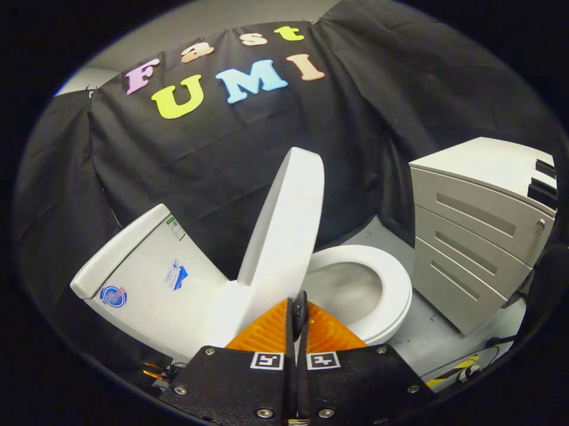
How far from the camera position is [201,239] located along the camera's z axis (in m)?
1.057

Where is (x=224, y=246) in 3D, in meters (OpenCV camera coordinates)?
(-0.358, 0.223, 1.097)

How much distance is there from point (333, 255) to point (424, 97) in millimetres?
908

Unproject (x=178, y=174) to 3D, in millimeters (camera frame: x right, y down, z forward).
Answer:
(-589, -245, 941)

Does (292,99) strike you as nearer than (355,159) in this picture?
Yes

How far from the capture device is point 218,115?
0.896 meters

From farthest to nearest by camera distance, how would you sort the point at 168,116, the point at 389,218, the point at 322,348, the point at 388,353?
the point at 389,218, the point at 168,116, the point at 322,348, the point at 388,353

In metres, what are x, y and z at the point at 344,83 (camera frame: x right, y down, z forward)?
(0.343, -0.920, 0.891)

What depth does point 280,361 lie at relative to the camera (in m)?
0.061

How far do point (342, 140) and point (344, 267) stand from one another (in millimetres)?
894

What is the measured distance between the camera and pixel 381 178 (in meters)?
1.060

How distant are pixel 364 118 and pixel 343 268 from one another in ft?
3.236

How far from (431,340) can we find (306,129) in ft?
4.160

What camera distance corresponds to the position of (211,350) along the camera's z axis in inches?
2.60

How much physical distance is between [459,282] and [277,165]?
98.5 cm

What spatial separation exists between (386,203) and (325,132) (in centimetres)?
61.3

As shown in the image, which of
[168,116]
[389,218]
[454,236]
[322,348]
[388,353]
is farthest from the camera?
[389,218]

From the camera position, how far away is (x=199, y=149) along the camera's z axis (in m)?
0.931

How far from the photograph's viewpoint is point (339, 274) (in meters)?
0.461

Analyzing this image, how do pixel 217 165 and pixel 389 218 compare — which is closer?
pixel 217 165

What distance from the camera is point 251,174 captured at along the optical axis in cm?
100.6

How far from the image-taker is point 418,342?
0.392 metres
